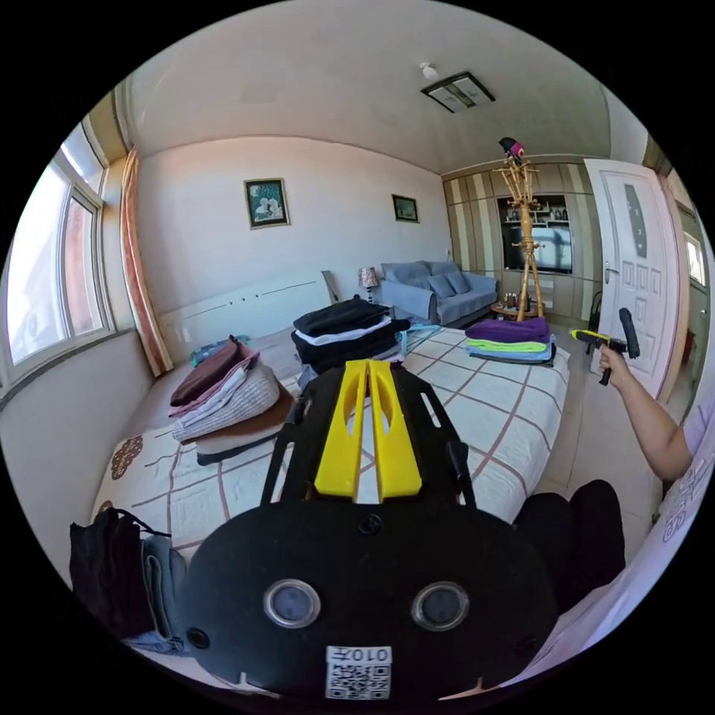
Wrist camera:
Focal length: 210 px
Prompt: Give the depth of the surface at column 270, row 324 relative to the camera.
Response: Roughly 243 centimetres

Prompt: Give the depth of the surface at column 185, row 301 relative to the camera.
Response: Roughly 184 centimetres

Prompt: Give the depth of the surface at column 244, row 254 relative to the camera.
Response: Roughly 210 centimetres

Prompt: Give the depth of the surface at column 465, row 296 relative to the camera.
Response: Roughly 329 centimetres

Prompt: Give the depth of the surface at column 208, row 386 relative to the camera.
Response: Roughly 55 centimetres

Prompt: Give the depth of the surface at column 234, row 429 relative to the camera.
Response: Roughly 59 centimetres

